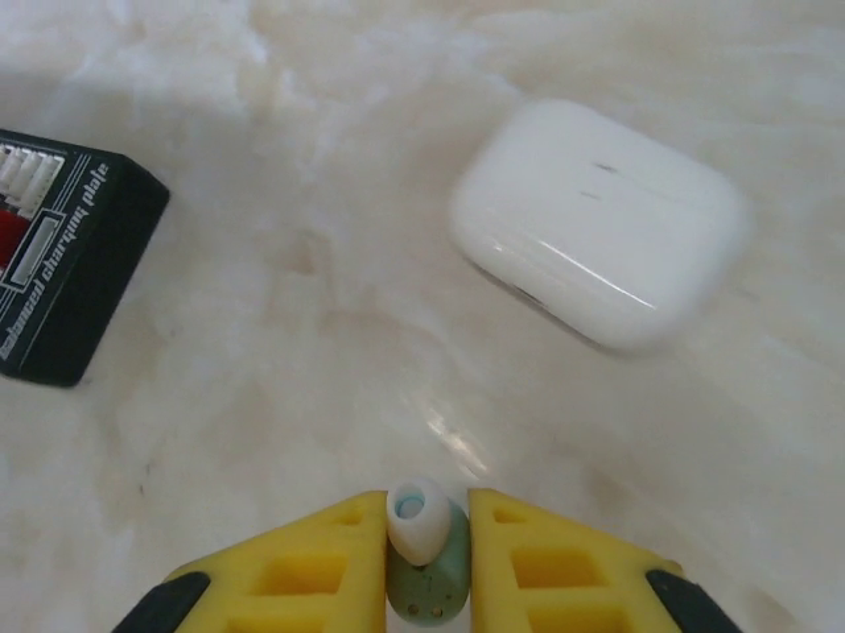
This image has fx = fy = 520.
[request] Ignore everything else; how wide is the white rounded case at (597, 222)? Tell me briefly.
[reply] The white rounded case at (597, 222) is approximately 5.8cm in width.
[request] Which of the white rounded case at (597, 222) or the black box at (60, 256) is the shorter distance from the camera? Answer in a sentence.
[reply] Of the white rounded case at (597, 222) and the black box at (60, 256), nearest the camera position is the white rounded case.
